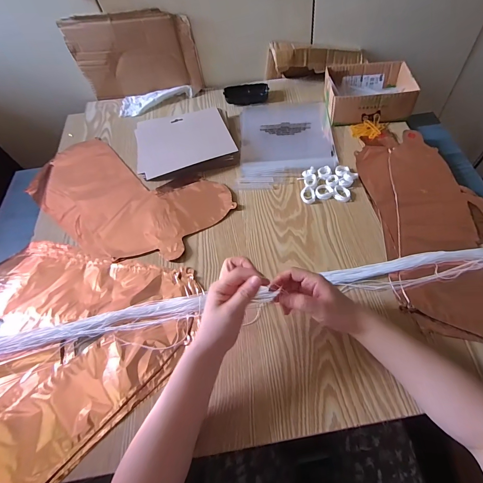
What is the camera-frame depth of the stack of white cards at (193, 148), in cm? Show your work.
Edges: (137, 169), (233, 139)
True size across the line of sight: about 21.6 cm
Size in pixels = sqrt((233 - 137)^2 + (169 - 139)^2) = 101 px
Focal length: about 290 px
Distance from the camera = focal length * true size / size in pixels = 290 * 21.6 / 101 = 62.0 cm
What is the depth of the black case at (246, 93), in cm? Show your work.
Edges: (224, 96), (269, 89)
True size across the line of sight: about 11.3 cm
Size in pixels = sqrt((269 - 224)^2 + (96 - 89)^2) = 46 px
Distance from the camera = focal length * true size / size in pixels = 290 * 11.3 / 46 = 71.2 cm
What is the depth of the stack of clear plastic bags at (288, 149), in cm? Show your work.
Edges: (239, 148), (335, 149)
True size across the line of sight: about 21.4 cm
Size in pixels = sqrt((335 - 239)^2 + (149 - 148)^2) = 96 px
Distance from the camera = focal length * true size / size in pixels = 290 * 21.4 / 96 = 64.6 cm
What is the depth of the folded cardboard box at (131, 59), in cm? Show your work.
Edges: (73, 59), (196, 48)
True size across the line of sight: about 29.0 cm
Size in pixels = sqrt((196 - 73)^2 + (59 - 48)^2) = 123 px
Distance from the camera = focal length * true size / size in pixels = 290 * 29.0 / 123 = 68.4 cm
